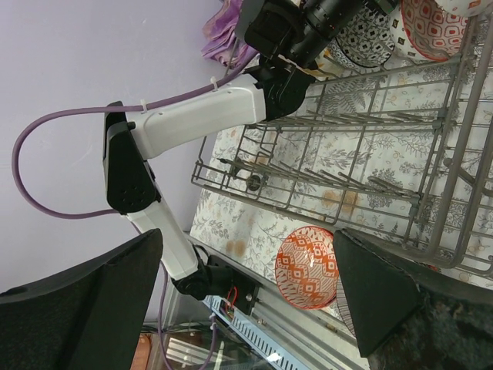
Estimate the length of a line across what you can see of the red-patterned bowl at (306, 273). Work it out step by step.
Actual span ≈ 11.9 cm
Edge pixels: (306, 227), (306, 309)
Span in the image = 309 - 227 = 82 px
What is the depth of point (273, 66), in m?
0.421
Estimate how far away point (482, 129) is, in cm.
36.8
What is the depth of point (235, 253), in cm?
70.3
